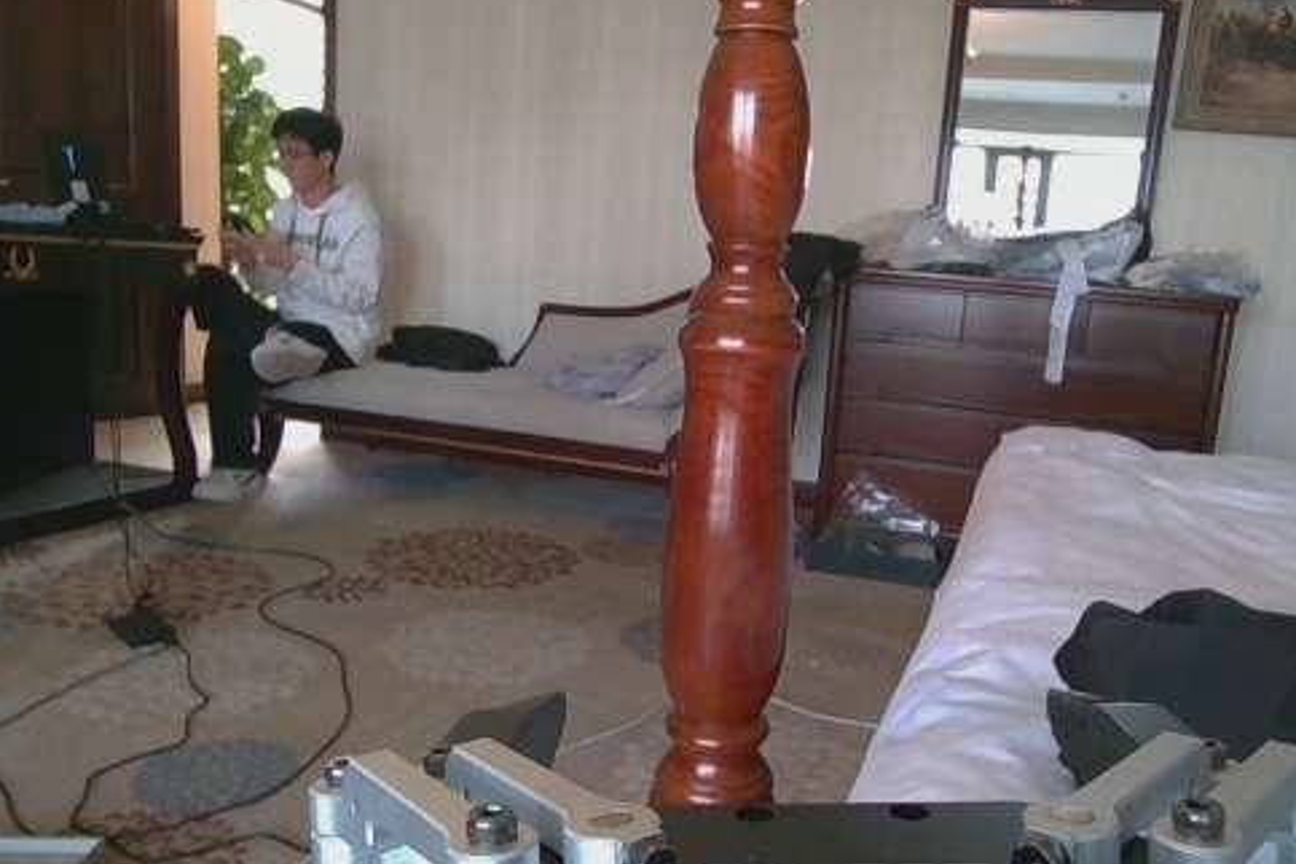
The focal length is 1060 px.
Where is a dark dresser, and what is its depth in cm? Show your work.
Position in the image: (937, 355)
Opposite edges: (830, 394), (1216, 424)
Apparent span = √((1216 − 830)² + (424 − 394)²) = 387 px
True span ≈ 113.9 cm
Distance = focal length × true span / apparent span = 1060 × 113.9 / 387 = 312.0 cm
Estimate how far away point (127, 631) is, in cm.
218.9
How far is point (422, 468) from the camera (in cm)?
387.1
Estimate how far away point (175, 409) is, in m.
3.180
